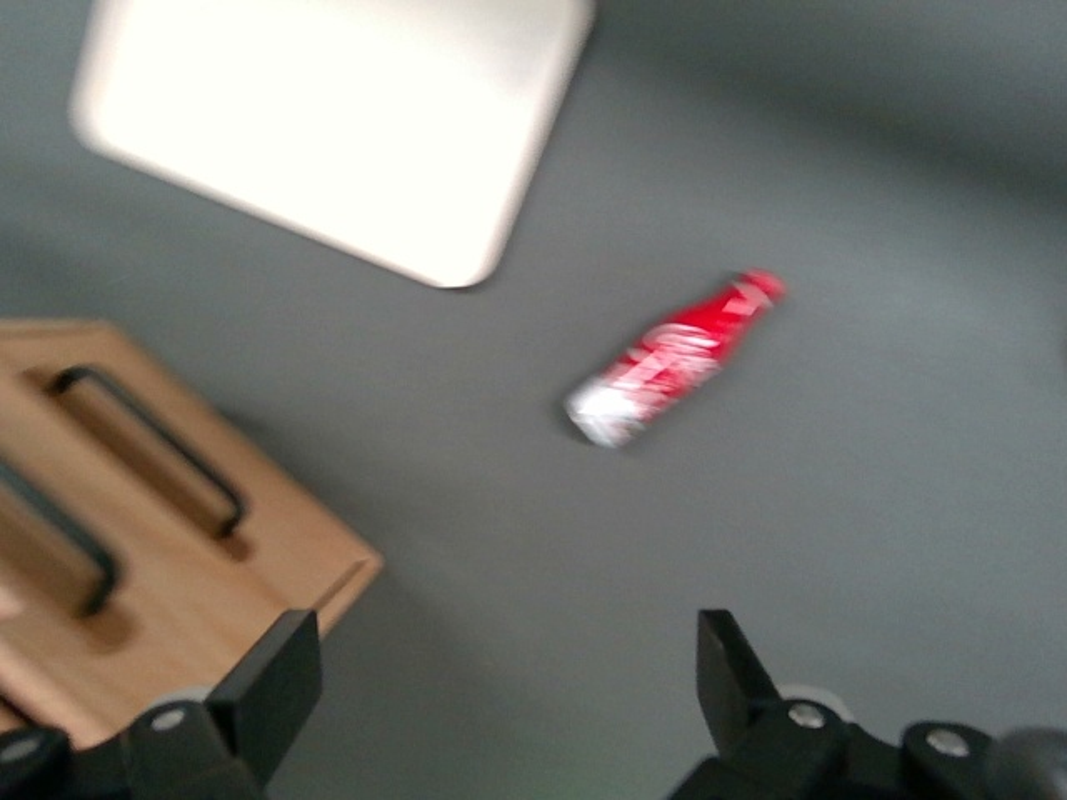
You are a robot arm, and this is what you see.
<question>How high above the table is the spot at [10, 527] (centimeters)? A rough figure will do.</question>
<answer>28 cm</answer>
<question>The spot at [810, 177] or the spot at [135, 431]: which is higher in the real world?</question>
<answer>The spot at [135, 431]</answer>
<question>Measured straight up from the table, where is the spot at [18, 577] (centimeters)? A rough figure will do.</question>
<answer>29 cm</answer>
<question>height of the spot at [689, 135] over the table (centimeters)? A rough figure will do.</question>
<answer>0 cm</answer>
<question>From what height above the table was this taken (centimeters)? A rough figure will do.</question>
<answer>56 cm</answer>
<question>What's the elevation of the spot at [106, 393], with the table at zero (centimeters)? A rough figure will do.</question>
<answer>14 cm</answer>
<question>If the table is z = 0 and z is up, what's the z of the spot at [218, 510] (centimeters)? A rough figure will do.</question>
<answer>14 cm</answer>
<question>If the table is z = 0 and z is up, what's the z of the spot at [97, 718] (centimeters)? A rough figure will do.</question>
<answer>32 cm</answer>
